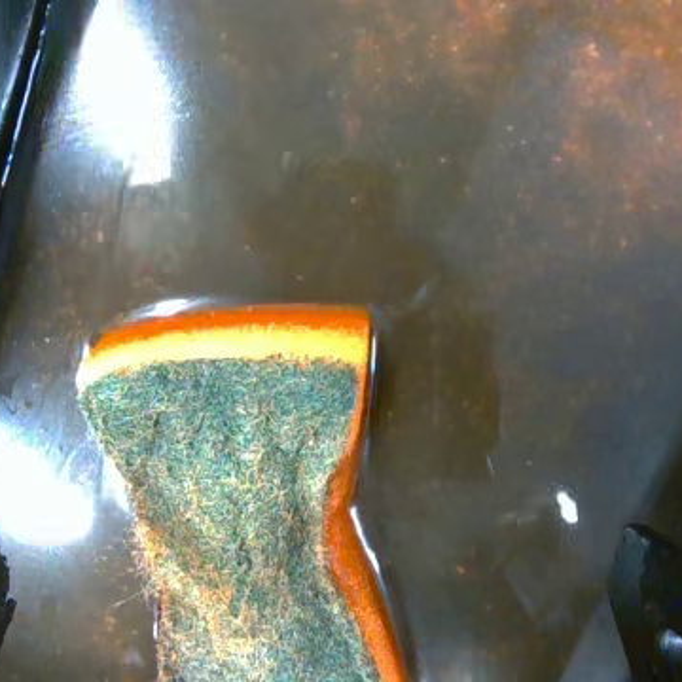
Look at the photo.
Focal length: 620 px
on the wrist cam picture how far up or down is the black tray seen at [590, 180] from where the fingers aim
0.048 m up
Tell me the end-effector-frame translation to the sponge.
0.013 m to the left / 0.018 m up / 0.021 m forward
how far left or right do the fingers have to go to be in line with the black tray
0.057 m to the right
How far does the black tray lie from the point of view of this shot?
Roughly 0.122 m
